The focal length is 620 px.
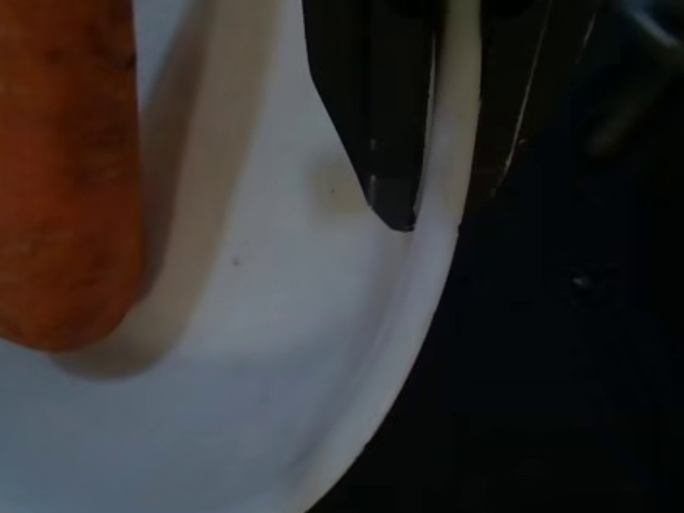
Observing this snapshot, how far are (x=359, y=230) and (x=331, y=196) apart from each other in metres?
0.01

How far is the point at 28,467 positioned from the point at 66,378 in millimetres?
22

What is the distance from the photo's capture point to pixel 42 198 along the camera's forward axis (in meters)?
0.12

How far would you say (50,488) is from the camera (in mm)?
111

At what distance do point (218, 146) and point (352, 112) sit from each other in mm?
72

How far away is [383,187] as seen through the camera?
0.08m

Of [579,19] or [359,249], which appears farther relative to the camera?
[359,249]

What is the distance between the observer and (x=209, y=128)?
0.470 ft

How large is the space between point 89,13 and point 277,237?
0.05 metres

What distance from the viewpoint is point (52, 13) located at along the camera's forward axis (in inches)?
4.41

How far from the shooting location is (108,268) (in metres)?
0.13

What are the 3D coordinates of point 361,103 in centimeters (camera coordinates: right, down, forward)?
(0.2, -1.8, 7.4)

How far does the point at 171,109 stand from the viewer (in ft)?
0.49

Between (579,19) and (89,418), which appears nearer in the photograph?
(579,19)

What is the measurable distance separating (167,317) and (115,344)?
0.041 feet

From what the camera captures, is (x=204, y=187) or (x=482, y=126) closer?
(x=482, y=126)

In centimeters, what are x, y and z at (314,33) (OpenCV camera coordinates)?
(-0.3, -2.5, 7.2)

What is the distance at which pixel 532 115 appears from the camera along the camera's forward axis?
0.07 m

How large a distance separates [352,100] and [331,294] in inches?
1.91

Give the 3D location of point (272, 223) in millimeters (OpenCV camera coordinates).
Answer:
(-14, -7, 130)

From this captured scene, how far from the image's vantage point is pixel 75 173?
0.398ft
